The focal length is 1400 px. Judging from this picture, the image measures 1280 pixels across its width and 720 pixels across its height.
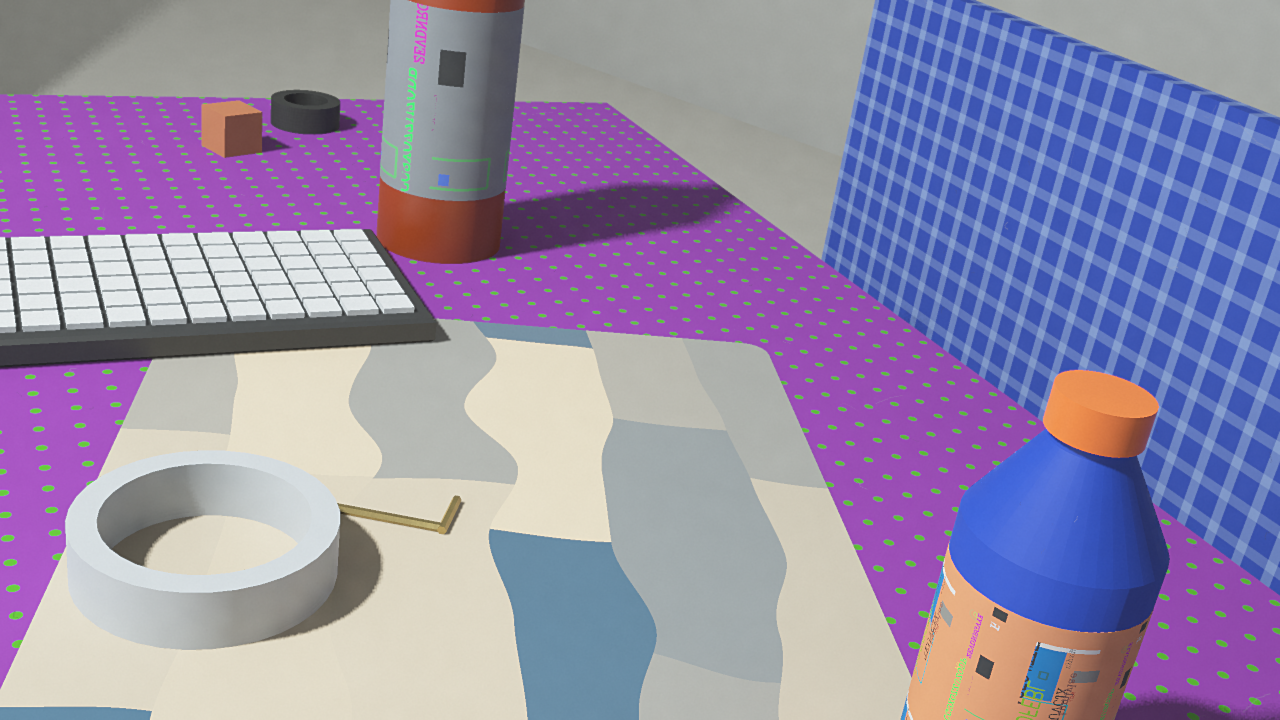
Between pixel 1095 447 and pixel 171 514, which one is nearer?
pixel 1095 447

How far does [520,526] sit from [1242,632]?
1.007ft

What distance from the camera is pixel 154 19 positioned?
3808 millimetres

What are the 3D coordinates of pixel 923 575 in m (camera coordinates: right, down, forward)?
(0.120, 0.092, 0.594)

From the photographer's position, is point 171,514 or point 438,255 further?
point 438,255

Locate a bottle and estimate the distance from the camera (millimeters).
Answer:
(1049, 569), 401 millimeters

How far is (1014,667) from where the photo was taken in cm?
41.5

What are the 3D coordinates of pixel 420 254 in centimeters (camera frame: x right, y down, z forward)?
(-13.0, -6.3, 82.9)

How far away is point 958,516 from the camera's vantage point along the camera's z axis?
0.431 meters

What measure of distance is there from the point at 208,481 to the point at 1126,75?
0.756m

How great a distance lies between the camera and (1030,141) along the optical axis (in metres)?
1.123

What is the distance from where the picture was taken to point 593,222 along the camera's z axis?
93.3 centimetres

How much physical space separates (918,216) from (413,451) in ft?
2.441

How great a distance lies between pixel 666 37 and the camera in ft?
12.442

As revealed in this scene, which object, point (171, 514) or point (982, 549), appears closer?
point (982, 549)

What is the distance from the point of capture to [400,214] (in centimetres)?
82.3

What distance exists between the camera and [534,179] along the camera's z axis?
3.270 feet

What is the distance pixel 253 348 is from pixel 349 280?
3.02 inches
